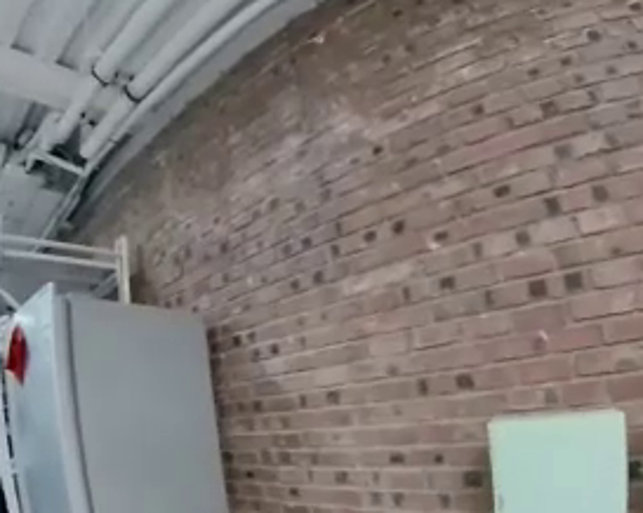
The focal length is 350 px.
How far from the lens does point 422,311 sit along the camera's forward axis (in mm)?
880

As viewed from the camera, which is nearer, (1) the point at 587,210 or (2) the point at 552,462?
(2) the point at 552,462

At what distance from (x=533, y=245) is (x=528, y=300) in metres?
0.123

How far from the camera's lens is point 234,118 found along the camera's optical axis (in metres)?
1.414

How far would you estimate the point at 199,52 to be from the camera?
132.9 cm

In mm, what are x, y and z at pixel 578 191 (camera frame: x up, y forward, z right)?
(176, 764, 575)

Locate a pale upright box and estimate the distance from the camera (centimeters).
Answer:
(561, 490), 49.2 centimeters

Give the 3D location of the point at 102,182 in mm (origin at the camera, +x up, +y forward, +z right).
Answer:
(513, 1977, -1279)

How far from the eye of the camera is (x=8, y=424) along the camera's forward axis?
2.803 feet

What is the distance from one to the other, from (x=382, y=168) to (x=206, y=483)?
1.095 meters

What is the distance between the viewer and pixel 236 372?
1.144 metres

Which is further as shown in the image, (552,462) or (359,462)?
(359,462)

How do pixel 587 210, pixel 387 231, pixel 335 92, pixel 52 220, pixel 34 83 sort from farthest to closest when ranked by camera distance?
pixel 52 220 → pixel 34 83 → pixel 335 92 → pixel 387 231 → pixel 587 210

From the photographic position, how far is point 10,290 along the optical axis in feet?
3.812

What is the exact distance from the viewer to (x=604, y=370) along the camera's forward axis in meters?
0.641

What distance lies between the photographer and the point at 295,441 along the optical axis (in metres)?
0.967

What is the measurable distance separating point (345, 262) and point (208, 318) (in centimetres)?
57.8

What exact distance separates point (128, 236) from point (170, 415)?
1.100m
